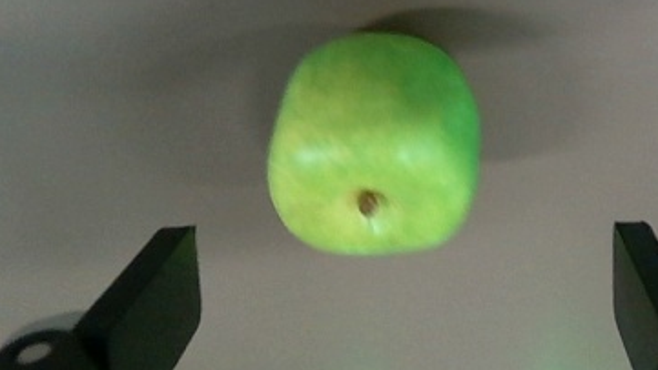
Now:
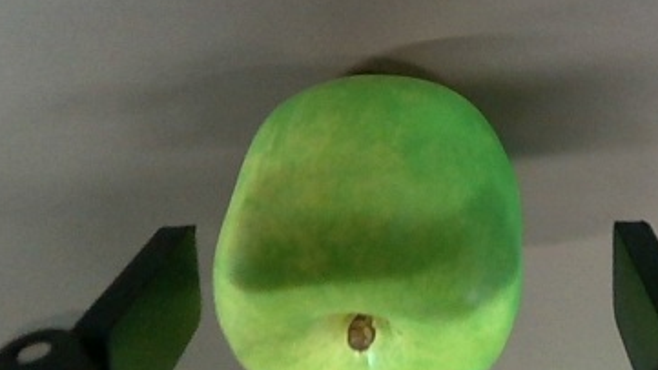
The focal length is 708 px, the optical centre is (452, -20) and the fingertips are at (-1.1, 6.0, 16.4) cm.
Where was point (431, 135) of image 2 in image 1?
[419, 74]
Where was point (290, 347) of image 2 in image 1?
[321, 212]
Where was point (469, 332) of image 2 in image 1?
[441, 204]
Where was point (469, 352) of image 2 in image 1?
[440, 218]
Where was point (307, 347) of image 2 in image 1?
[332, 212]
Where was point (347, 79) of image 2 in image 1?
[358, 35]
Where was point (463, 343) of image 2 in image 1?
[437, 211]
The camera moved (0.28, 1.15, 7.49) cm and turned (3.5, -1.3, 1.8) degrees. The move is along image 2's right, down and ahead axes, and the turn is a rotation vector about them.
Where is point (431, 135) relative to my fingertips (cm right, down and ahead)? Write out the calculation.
Match in image 1: (419, 74)
Lens distortion: small, but the point shifts too little to triangulate reliably
Estimated depth ≈ 17.8 cm
Right of the camera = (x - centre x) × depth / focal length = (431 - 452) × 17.8 / 708 = -0.5 cm
Down from the camera = (y - centre y) × depth / focal length = (135 - (-20)) × 17.8 / 708 = 3.9 cm
Offset = (right, down, depth) - fingertips = (-0.5, 3.9, 17.8) - (-1.1, 6.0, 16.4) = (0.6, -2.1, 1.4) cm
Between the fingers? no
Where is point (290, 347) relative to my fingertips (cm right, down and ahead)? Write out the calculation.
Match in image 1: (321, 212)
Lens distortion: small
With the camera's turn undone = (321, 212) rotated by (-3.5, 1.3, -1.8) degrees = (343, 264)
Shift in y = 264 - 347 = -83 px
Pixels from centre = 264 - (-20) = 284 px
Depth = (focal length × move down - pixels from centre × move ahead) / shift = (708 × 1.15 - 284 × 7.49) / (-83) = (814.2 - 2127.16) / (-83) = -1312.96 / (-83) = 15.8 cm
Right of the camera = (x - centre x) × depth / focal length = (290 - 452) × 15.8 / 708 = -3.6 cm
Down from the camera = (y - centre y) × depth / focal length = (347 - (-20)) × 15.8 / 708 = 8.2 cm
Offset = (right, down, depth) - fingertips = (-3.6, 8.2, 15.8) - (-1.1, 6.0, 16.4) = (-2.5, 2.2, -0.6) cm
Between the fingers? no
